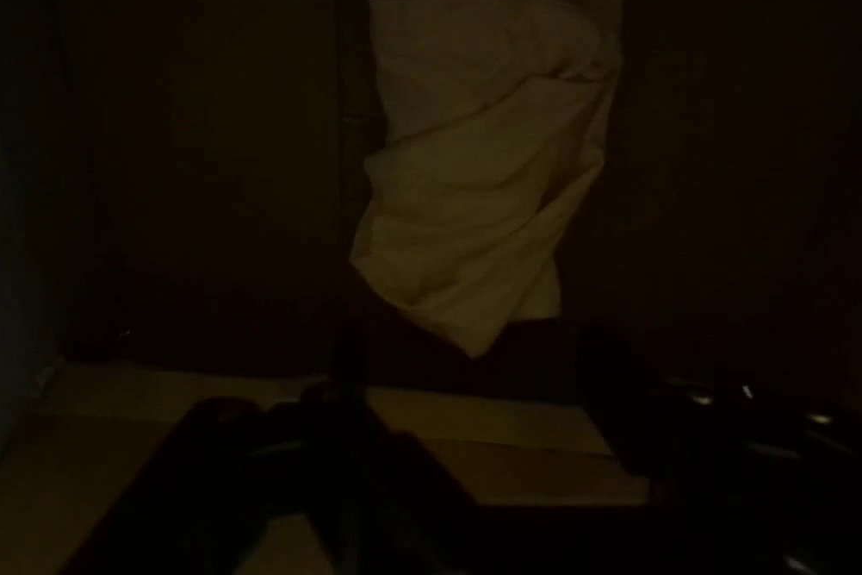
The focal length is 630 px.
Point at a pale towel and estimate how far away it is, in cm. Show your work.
Position in the image: (486, 153)
Opposite edges: (386, 143), (604, 159)
Span in pixels = √((604 - 386)² + (159 - 143)²) = 219 px
True span ≈ 11.4 cm
Depth = focal length · true span / span in pixels = 630 · 11.4 / 219 = 32.8 cm
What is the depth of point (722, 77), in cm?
32.2
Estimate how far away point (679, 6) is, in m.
0.308
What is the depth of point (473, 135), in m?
0.317
